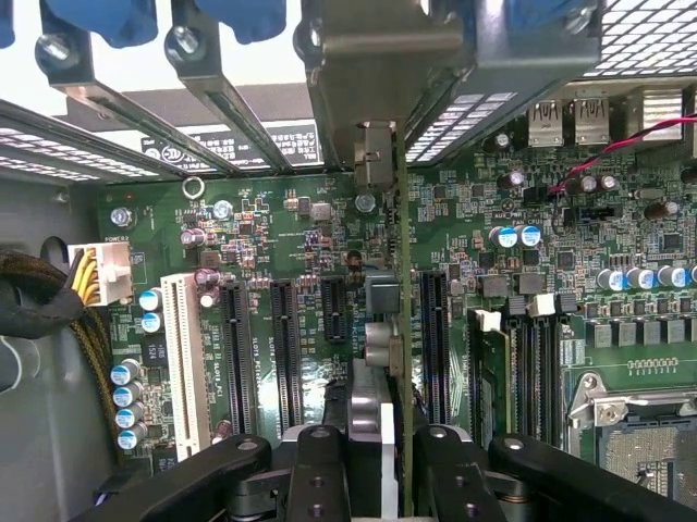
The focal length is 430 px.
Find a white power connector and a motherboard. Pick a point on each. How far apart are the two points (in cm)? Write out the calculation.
White power connector: at (112, 258), depth ~ 16.2 cm
Motherboard: at (555, 314), depth ~ 16.6 cm
Offset in the image plane ~ 17.2 cm
Depth offset = 16.6 - 16.2 = 0.4 cm
Distance = sqrt(offset in the image plane**2 + depth offset**2) = sqrt(17.2**2 + 0.4**2) = 17.2 cm
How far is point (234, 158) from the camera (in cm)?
14.4
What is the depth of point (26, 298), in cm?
14.2
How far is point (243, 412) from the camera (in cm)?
18.0
